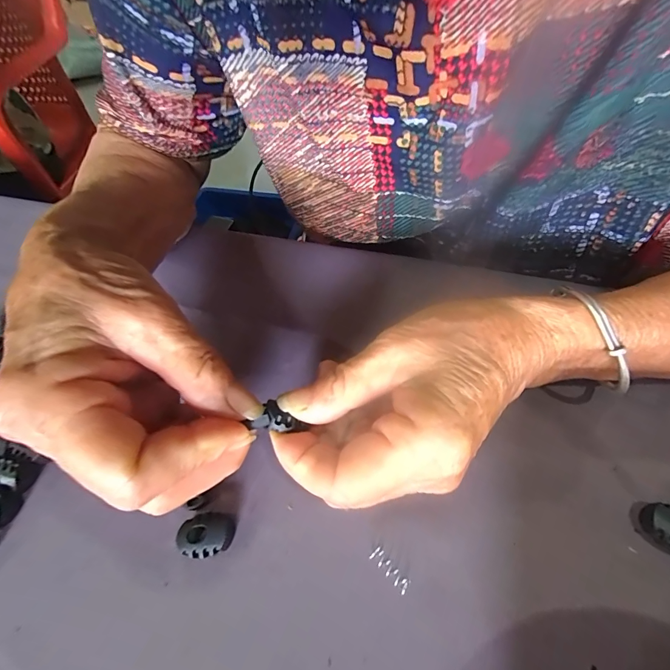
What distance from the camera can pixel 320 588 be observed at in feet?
0.490

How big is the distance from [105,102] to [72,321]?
0.657 ft

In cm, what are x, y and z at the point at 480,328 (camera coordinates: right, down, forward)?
(5.9, -0.3, 13.7)

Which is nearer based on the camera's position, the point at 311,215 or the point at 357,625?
the point at 357,625

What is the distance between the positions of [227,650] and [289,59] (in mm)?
272

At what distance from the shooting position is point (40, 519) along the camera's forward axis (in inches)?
6.96

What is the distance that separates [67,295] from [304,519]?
5.20 inches

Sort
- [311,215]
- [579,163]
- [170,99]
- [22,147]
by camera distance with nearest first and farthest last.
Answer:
[579,163] < [170,99] < [311,215] < [22,147]

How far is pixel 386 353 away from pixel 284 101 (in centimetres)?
17.3

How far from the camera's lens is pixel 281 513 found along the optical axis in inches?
6.56

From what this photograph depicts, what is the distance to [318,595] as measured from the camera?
5.85 inches

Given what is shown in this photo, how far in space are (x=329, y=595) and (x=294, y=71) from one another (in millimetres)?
253

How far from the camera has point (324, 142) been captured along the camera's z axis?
21.4 centimetres

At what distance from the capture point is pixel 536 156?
164mm

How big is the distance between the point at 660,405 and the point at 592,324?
73 mm

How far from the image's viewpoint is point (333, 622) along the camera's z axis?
143 mm

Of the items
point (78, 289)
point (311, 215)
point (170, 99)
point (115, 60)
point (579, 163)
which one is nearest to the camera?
point (78, 289)

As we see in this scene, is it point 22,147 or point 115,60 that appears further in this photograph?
point 22,147

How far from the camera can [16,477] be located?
178 mm

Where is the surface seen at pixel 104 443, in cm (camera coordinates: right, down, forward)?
(-7.0, 3.3, 11.2)

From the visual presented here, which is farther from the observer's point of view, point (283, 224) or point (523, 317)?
point (283, 224)

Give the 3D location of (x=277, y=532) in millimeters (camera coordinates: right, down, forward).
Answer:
(-25, 88, 162)

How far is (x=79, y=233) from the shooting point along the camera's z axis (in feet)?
0.517
